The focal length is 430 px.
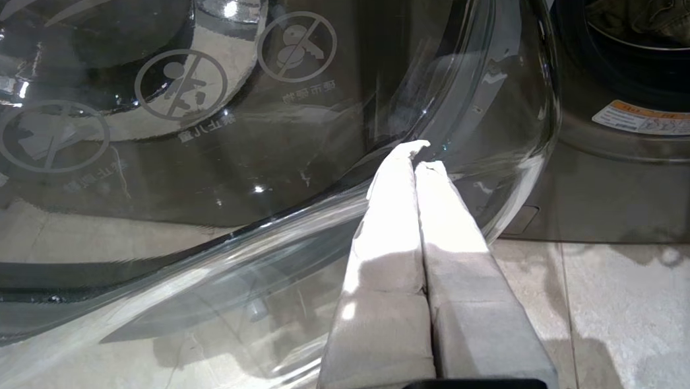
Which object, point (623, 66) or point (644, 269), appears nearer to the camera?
point (623, 66)

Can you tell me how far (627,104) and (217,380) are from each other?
728 mm

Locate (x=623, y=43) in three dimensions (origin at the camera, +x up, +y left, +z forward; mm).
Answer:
(194, -356, 524)

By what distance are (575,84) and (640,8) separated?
16.5 centimetres

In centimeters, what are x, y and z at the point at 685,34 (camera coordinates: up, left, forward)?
(20.1, -42.6, 50.7)

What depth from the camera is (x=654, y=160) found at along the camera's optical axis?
53.3cm

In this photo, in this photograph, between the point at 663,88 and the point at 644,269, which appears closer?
the point at 663,88

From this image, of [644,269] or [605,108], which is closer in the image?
[605,108]

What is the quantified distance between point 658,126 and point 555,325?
370 mm

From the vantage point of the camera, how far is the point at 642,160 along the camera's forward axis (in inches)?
21.05

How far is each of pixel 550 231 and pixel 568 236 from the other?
4.1 cm

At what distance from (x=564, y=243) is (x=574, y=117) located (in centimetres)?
34.3

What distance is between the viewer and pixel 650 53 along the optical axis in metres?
0.521

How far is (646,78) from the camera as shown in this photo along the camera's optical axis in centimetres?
49.1

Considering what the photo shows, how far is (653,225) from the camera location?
69.2 centimetres

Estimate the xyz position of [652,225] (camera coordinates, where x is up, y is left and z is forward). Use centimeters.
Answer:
(-5.3, -52.2, 69.2)

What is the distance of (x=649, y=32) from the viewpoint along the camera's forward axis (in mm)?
526

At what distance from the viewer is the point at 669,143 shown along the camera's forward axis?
0.528 m

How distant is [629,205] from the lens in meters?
0.635

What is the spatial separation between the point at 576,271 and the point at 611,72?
422mm

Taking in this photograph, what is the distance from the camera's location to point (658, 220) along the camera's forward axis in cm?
67.3
